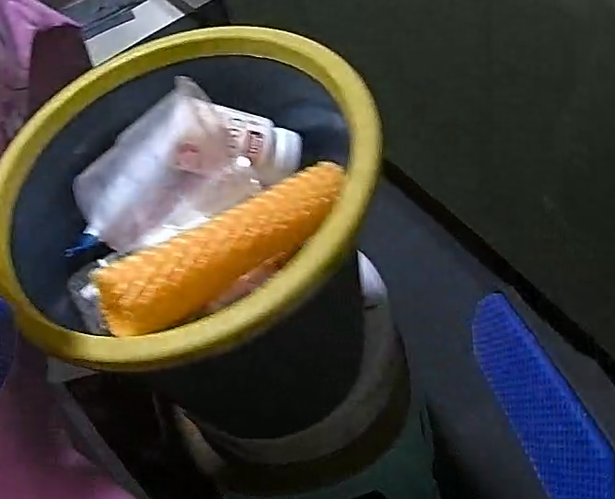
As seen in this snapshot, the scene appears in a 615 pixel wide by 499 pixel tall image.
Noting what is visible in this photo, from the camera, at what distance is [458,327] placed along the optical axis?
0.895 meters

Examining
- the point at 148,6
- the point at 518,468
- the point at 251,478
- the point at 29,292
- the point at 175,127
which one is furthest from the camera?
the point at 148,6

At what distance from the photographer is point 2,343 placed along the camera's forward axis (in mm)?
102

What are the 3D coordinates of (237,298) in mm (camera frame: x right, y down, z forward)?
(-32, 23, 267)

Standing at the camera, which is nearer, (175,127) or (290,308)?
(290,308)

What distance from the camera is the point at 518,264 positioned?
81.6 cm

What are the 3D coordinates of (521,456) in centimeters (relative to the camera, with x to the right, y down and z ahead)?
(31.6, 31.2, 75.9)

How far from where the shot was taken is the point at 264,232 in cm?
26.4

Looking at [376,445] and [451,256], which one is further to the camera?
[451,256]

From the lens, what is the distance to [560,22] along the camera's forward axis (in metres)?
0.445

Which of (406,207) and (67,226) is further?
(406,207)

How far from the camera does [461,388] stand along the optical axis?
0.840 m

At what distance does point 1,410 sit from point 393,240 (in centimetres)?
84.1

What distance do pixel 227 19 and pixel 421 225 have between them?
27.10 inches

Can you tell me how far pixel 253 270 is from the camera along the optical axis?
0.266 m

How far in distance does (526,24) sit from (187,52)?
1.088 feet

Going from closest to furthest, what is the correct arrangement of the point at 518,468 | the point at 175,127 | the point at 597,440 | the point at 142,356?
the point at 597,440 → the point at 142,356 → the point at 175,127 → the point at 518,468

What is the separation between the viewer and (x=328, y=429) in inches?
18.40

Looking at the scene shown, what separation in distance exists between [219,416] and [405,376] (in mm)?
214

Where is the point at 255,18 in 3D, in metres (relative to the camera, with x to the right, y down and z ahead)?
(-0.103, -0.473, 1.102)

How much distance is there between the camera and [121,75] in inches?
13.84

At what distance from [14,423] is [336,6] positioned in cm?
73.3

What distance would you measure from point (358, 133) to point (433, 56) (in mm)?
454
